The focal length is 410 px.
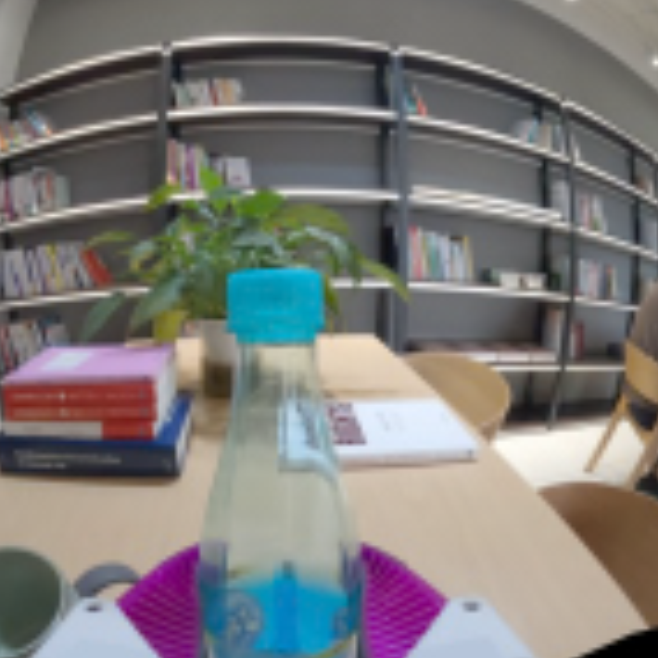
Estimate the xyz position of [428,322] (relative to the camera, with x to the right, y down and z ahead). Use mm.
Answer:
(558, -49, 2225)

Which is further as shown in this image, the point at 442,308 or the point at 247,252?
the point at 442,308

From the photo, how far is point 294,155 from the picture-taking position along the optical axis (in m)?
1.942

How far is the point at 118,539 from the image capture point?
293 millimetres

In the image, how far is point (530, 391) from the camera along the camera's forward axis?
2430 mm

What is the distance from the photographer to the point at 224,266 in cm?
49.3

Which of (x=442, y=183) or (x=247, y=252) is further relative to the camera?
(x=442, y=183)

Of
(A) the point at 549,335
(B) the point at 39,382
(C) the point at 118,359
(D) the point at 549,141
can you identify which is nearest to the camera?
(B) the point at 39,382

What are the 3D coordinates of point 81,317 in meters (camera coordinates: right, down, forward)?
(-1.335, -0.101, 1.916)

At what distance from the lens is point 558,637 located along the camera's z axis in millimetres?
192

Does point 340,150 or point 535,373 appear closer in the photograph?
point 340,150

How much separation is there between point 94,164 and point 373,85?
1.530 m

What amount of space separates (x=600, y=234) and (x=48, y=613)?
2690mm

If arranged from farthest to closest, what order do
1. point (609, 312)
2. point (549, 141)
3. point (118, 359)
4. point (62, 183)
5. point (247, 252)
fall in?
point (609, 312) → point (549, 141) → point (62, 183) → point (247, 252) → point (118, 359)

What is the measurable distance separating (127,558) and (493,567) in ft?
1.042

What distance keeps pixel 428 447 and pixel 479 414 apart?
426 millimetres

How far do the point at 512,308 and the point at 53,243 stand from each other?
2649mm

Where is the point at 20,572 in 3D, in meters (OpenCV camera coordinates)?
(-0.182, 0.142, 0.155)

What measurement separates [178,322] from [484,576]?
708 millimetres

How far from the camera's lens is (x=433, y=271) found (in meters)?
1.978

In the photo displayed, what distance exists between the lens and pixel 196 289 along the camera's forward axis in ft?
1.615

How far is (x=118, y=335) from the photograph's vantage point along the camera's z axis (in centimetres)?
195.7

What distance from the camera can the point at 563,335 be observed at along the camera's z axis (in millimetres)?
2023
